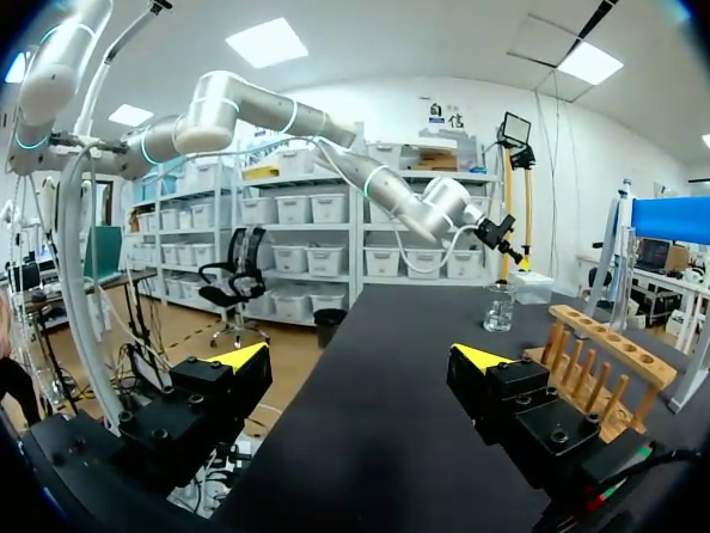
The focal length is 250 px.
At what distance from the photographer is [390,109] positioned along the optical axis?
2.22 meters

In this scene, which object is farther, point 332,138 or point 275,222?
point 275,222

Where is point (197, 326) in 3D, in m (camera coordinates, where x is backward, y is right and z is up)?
(-2.130, -1.578, -0.615)

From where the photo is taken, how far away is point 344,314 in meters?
1.98

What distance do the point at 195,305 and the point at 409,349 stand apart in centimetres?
282.9

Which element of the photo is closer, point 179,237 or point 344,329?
point 344,329

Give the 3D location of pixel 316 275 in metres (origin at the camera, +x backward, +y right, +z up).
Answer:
(-2.047, -0.317, -0.073)

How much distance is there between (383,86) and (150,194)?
326.8 centimetres

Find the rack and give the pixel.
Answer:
[595,350]

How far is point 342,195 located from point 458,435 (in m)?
1.90

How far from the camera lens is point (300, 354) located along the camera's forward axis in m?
1.80

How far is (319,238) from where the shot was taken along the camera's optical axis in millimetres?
2443

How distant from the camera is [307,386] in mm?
285

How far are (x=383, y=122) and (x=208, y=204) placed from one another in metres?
1.97

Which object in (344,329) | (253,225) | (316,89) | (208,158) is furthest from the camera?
(208,158)

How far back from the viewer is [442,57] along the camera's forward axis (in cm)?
169.8

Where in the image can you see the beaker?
(496, 308)

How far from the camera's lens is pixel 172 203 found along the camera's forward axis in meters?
2.71

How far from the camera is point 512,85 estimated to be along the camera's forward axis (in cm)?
185.6
